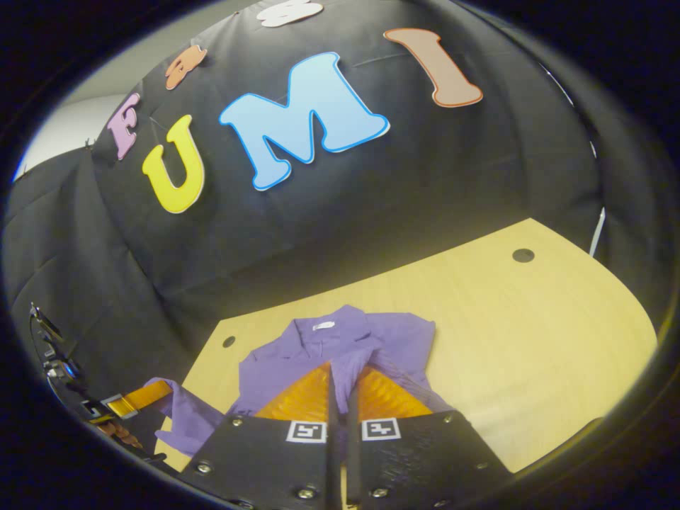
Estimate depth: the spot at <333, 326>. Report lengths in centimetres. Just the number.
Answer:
46.9
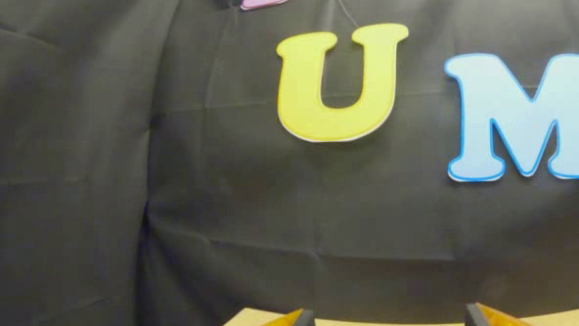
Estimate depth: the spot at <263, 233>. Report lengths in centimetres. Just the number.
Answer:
81.3
